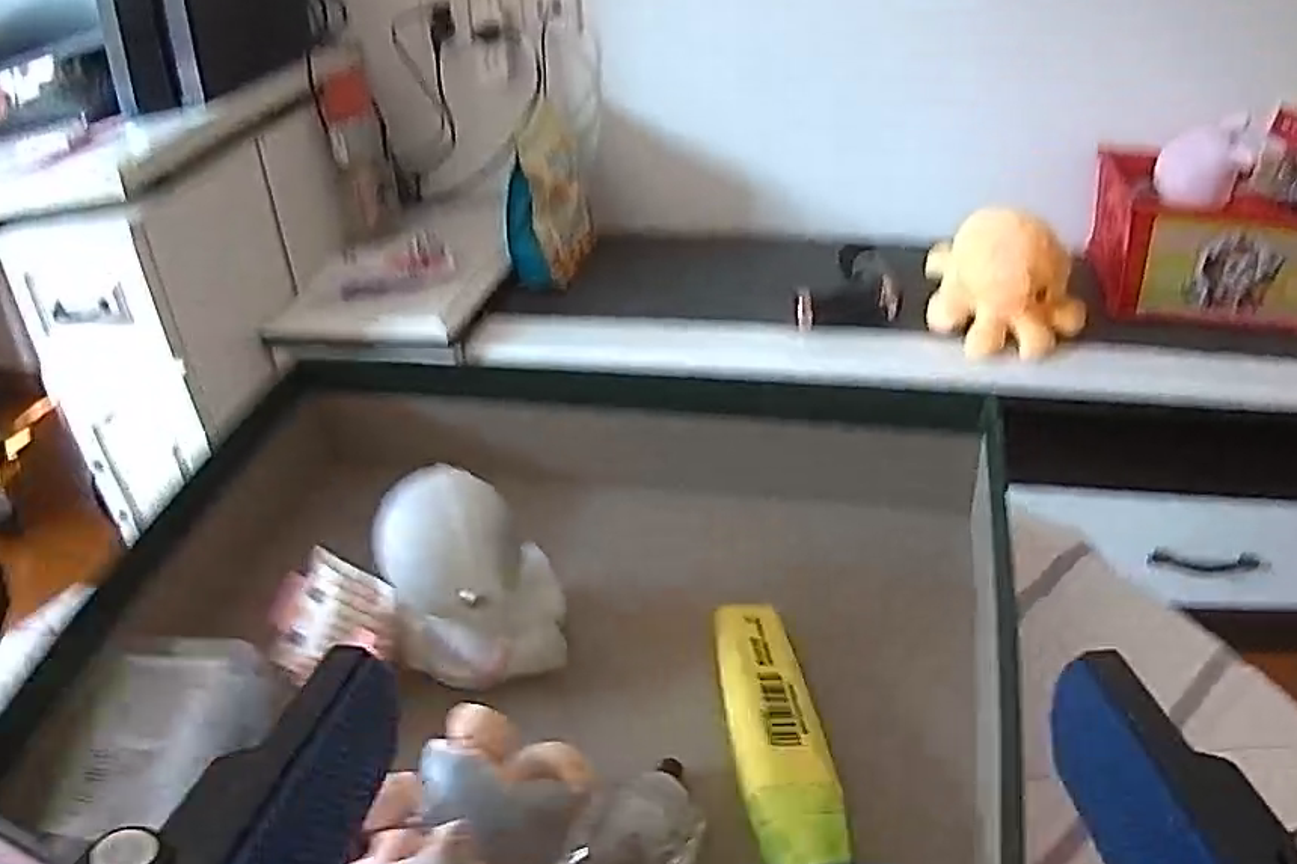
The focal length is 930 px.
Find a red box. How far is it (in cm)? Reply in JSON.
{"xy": [1228, 258], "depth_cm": 103.7}
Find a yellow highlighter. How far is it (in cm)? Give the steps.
Pixel: (783, 741)
Edges: (730, 752), (823, 724)
Apparent size = sqrt((823 - 730)**2 + (752 - 724)**2) = 97 px
Actual size ~ 2.7 cm
Distance from the camera = focal length * actual size / apparent size = 930 * 2.7 / 97 = 25.9 cm
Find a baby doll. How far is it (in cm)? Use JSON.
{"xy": [451, 846], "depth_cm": 18.5}
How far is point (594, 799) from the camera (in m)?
0.212
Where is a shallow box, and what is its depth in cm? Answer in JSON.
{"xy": [990, 593], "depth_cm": 25.7}
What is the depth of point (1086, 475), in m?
1.035
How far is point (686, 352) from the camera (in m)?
1.078
